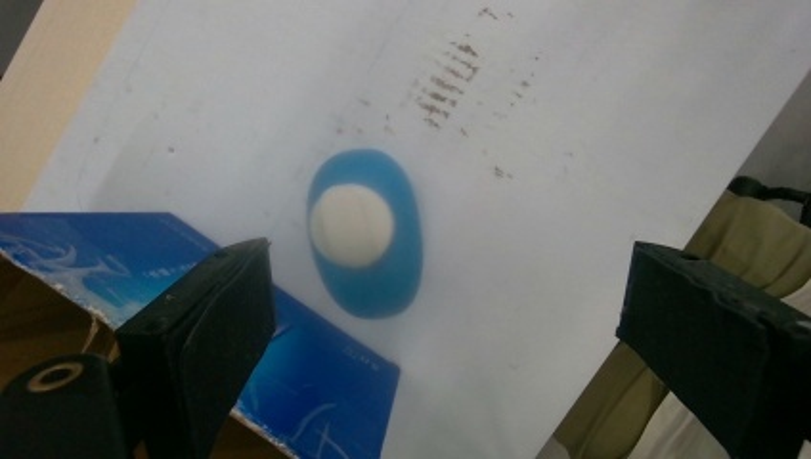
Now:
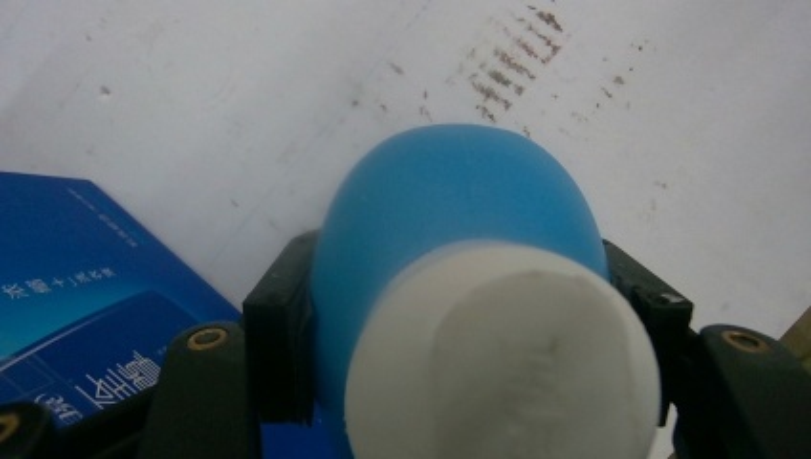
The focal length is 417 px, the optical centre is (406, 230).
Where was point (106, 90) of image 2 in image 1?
[171, 149]
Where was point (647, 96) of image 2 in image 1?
[547, 92]
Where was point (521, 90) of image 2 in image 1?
[454, 103]
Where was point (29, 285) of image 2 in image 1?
[160, 271]
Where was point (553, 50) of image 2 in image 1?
[473, 71]
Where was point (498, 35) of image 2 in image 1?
[432, 66]
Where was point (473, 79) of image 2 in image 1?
[419, 100]
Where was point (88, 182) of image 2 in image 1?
[169, 213]
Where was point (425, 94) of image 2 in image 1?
[387, 117]
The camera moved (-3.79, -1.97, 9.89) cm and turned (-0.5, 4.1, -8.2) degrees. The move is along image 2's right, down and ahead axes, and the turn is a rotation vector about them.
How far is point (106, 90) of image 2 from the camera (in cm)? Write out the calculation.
In image 1: (171, 149)
Lens distortion: small
Corrected for the turn = (171, 149) rotated by (0.5, -4.1, 8.2) degrees = (145, 105)
Shift in x = 145 − 106 = 39 px
Pixels from centre = 145 − 406 = -261 px
Depth = (focal length × move right − pixels from centre × move ahead) / shift = (417 × (-3.79) − (-261) × 9.89) / 39 = (-1580.43 − (-2581.29)) / 39 = 1000.86 / 39 = 25.7 cm
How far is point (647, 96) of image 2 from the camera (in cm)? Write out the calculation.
In image 1: (547, 92)
Lens distortion: small
Corrected for the turn = (547, 92) rotated by (0.5, -4.1, 8.2) degrees = (533, 110)
Shift in x = 533 − 647 = -114 px
Pixels from centre = 533 − 406 = 127 px
Depth = (focal length × move right − pixels from centre × move ahead) / shift = (417 × (-3.79) − 127 × 9.89) / (-114) = (-1580.43 − 1256.03) / (-114) = -2836.46 / (-114) = 24.9 cm
